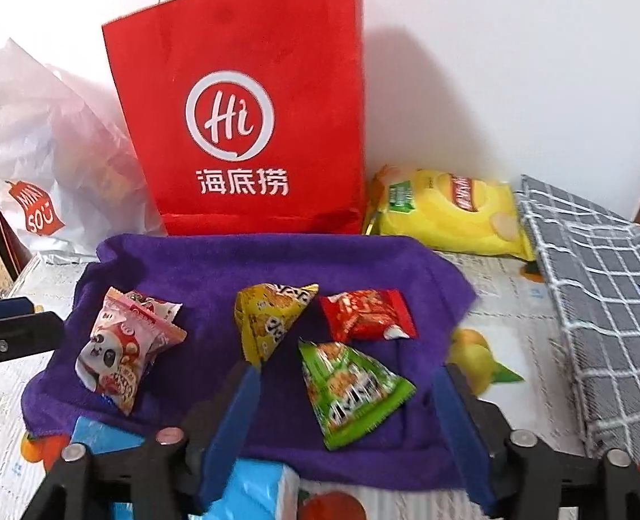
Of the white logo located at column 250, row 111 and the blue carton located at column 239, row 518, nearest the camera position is the blue carton.
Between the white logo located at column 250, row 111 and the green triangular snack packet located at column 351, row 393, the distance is 22.8 centimetres.
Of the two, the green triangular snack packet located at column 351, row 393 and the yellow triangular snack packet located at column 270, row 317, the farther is the yellow triangular snack packet.
